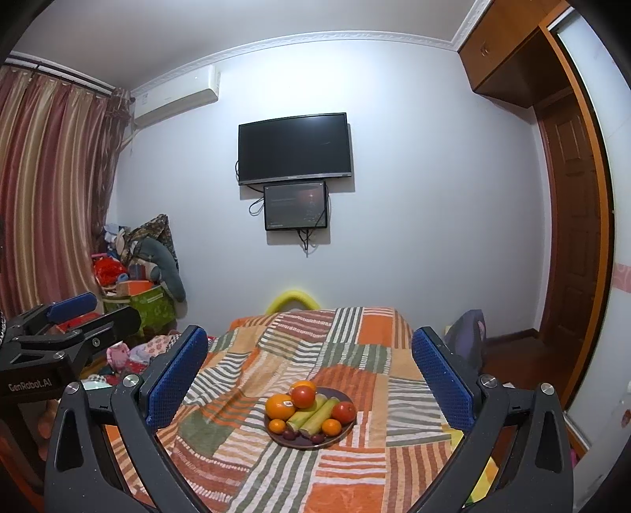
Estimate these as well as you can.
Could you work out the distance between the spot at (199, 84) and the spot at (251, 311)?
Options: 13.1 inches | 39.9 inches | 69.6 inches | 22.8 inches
69.6 inches

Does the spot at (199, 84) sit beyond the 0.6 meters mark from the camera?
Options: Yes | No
Yes

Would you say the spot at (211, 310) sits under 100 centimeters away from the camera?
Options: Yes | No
No

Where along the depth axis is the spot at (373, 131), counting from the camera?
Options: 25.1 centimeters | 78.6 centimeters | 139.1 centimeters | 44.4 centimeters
139.1 centimeters

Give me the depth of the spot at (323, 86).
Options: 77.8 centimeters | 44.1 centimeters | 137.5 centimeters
137.5 centimeters

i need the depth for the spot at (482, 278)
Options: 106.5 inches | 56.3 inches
56.3 inches

